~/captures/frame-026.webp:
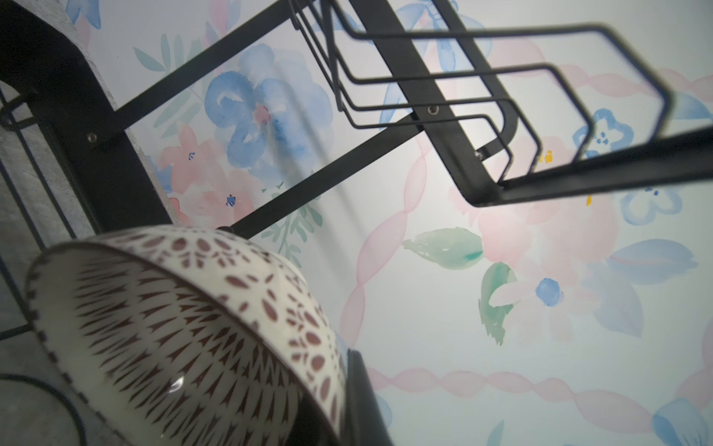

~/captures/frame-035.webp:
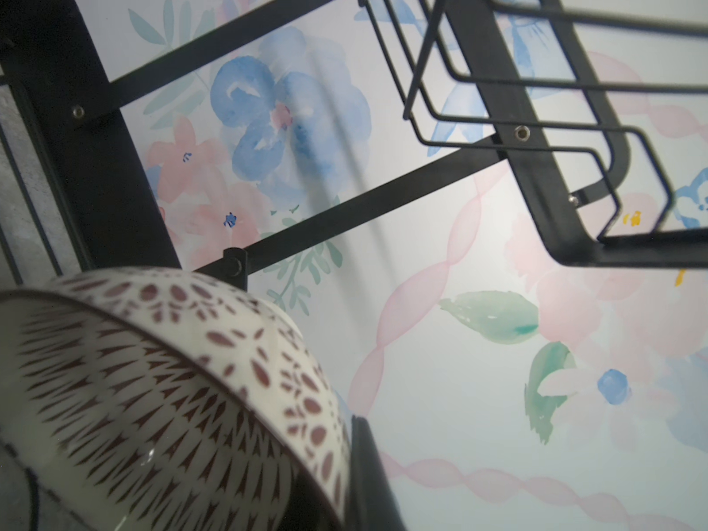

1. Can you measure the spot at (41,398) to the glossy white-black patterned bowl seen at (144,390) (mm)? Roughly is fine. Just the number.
31
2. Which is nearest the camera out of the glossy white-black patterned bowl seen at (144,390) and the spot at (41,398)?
spot at (41,398)
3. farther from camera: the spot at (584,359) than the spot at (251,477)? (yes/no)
yes
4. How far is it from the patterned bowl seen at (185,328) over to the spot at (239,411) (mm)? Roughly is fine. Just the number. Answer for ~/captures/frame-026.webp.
46
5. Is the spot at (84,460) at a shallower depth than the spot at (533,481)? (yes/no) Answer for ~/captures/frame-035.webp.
yes
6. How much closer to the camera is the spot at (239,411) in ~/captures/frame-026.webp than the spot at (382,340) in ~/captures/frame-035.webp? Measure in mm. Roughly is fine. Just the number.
159
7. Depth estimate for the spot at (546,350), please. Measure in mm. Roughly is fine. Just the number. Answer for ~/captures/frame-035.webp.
281
